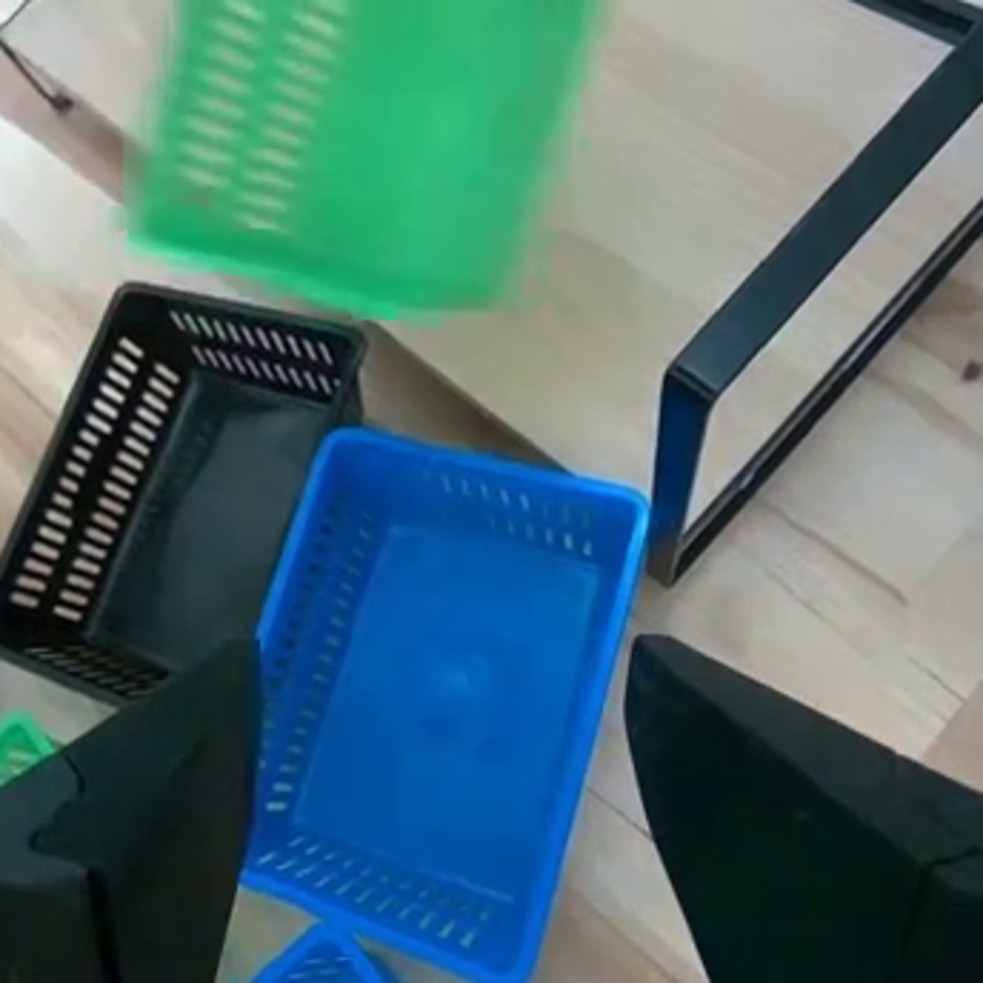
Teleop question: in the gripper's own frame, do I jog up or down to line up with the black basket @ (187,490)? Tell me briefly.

It's down in the gripper's frame.

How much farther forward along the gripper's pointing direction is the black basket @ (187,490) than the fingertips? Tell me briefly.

28.8 centimetres forward.

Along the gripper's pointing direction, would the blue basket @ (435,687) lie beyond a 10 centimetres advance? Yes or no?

yes

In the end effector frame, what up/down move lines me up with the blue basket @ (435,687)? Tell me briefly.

A correction of 12.6 centimetres down.

